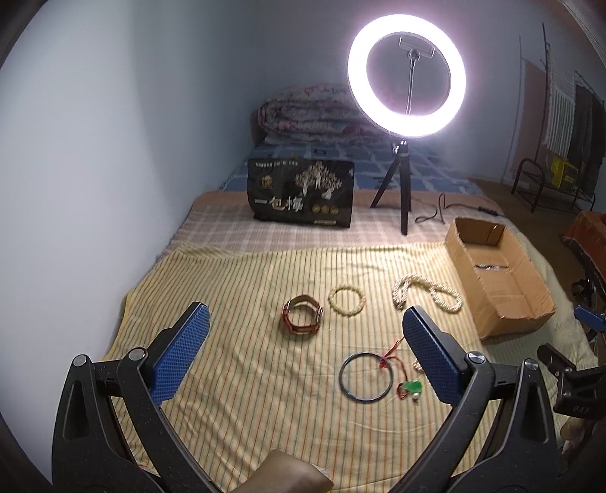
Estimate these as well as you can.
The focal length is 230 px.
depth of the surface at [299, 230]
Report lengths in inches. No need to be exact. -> 20 in from the camera.
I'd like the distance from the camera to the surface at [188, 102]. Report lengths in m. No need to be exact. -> Estimated at 0.51 m.
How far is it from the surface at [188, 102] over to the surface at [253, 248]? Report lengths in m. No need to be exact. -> 0.45 m or so.
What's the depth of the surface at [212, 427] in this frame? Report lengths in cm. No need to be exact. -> Roughly 20 cm from the viewpoint.
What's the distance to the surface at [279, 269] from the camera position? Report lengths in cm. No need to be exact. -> Its depth is about 42 cm.
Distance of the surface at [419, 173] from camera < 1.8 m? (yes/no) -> Yes.
